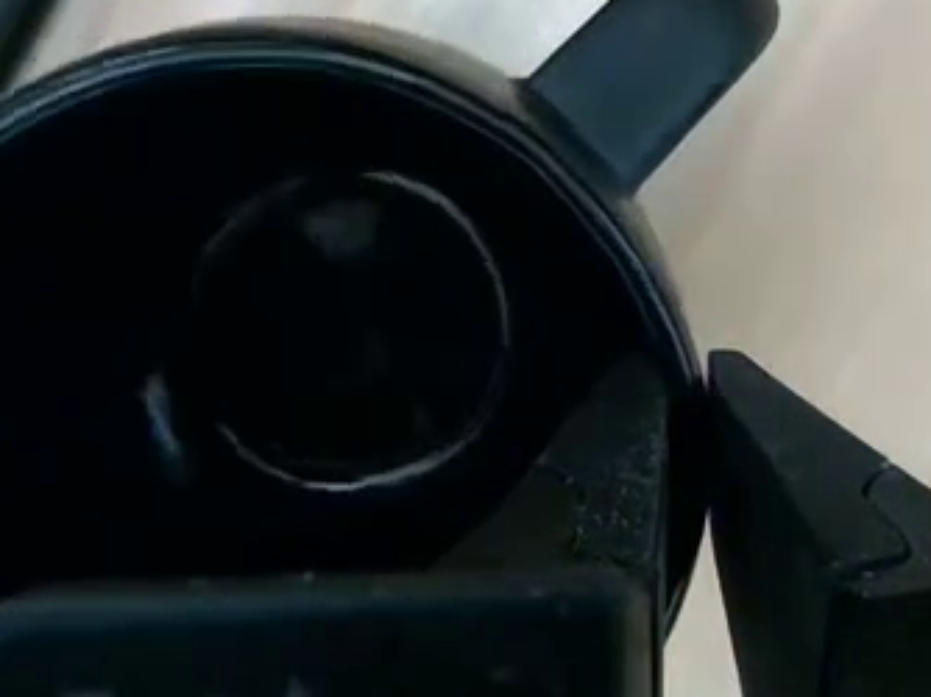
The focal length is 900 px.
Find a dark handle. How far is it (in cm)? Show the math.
Pixel: (670, 43)
Edge pixels: (611, 0), (713, 103)
Span in the image = √((713 − 611)² + (103 − 0)²) = 145 px
Physical span ≈ 1.9 cm
Distance from the camera = focal length × physical span ÷ span in the image = 900 × 1.9 ÷ 145 = 11.8 cm
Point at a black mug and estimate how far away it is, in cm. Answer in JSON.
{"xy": [218, 324], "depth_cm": 14.3}
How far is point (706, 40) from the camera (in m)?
0.12
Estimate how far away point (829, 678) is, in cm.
6.1
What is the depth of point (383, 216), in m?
0.14
